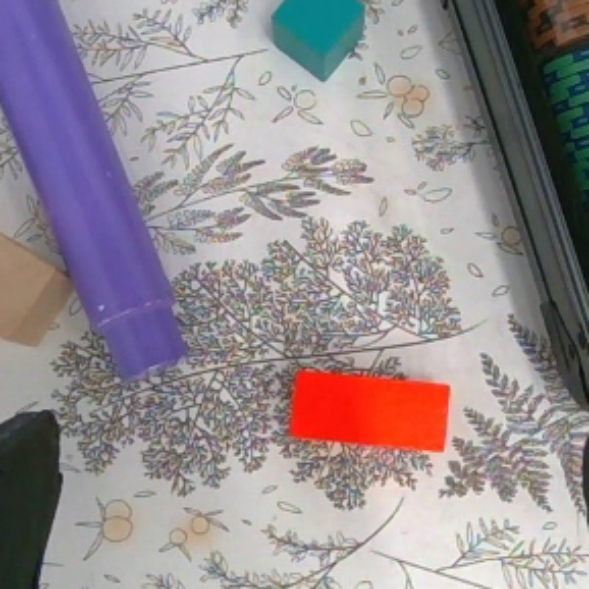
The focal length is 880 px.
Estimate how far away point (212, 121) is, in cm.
33.7
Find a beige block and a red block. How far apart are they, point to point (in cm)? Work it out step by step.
Beige block: at (7, 290), depth ~ 30.0 cm
Red block: at (373, 412), depth ~ 30.9 cm
Gap across the image ~ 13.3 cm
Depth gap = 30.9 - 30.0 = 0.9 cm
Straight-line distance = sqrt(gap across the image**2 + depth gap**2) = sqrt(13.3**2 + 0.9**2) = 13.3 cm
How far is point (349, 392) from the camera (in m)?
0.309
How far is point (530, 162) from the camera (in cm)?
29.3
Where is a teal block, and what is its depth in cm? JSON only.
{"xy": [318, 17], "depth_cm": 31.6}
